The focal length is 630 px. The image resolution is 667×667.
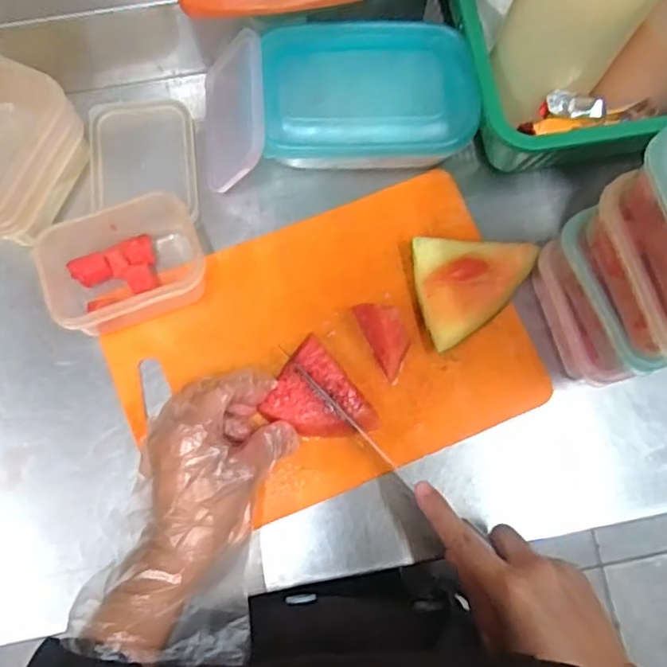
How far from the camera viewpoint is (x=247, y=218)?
0.514 meters

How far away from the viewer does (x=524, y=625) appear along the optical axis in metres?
0.350

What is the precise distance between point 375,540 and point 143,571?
0.162m

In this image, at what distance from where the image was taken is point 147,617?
0.340m

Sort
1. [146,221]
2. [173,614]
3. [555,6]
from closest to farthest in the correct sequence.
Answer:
1. [173,614]
2. [555,6]
3. [146,221]

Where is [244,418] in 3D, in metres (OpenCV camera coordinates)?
(-0.063, 0.060, 0.446)

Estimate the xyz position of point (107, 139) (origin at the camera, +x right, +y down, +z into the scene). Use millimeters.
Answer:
(-178, -153, 498)

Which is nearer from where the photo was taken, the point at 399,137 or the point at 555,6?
the point at 555,6

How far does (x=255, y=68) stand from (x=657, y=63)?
0.278 metres

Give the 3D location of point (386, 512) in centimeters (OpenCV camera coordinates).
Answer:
(3.7, 12.7, 44.6)

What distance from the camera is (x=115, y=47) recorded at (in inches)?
20.62

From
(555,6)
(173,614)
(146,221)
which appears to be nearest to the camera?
(173,614)

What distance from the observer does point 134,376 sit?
462 mm

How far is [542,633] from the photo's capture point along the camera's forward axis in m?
0.346

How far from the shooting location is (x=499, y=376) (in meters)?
0.470

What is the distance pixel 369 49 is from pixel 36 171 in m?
0.259

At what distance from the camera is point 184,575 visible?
0.359m

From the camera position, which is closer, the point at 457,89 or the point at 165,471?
the point at 165,471

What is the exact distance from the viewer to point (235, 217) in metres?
0.513

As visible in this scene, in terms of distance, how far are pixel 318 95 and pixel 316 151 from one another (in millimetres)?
40

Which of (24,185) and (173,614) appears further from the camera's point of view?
(24,185)

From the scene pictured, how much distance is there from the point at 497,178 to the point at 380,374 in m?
0.189

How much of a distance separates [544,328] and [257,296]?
0.221m
